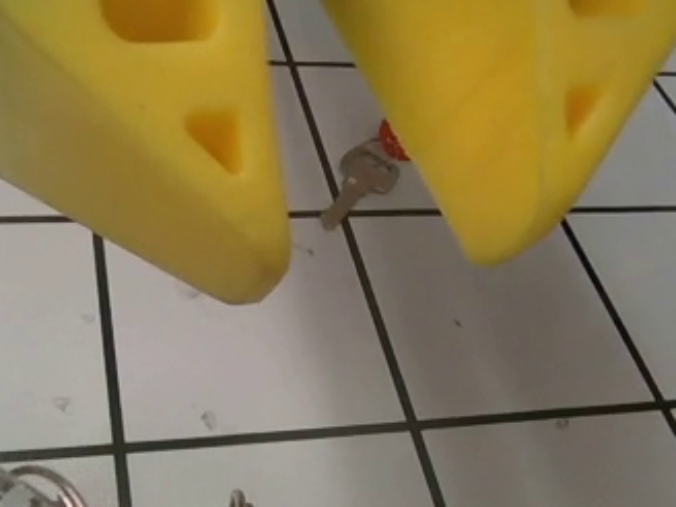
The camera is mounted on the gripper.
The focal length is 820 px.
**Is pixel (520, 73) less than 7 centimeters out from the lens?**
No.

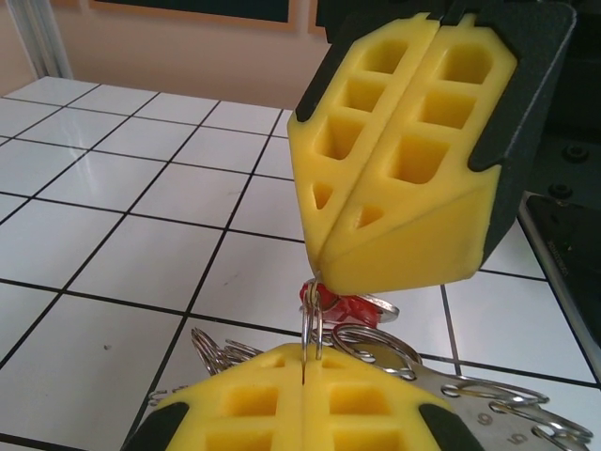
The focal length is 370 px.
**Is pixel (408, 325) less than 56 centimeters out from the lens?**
Yes.

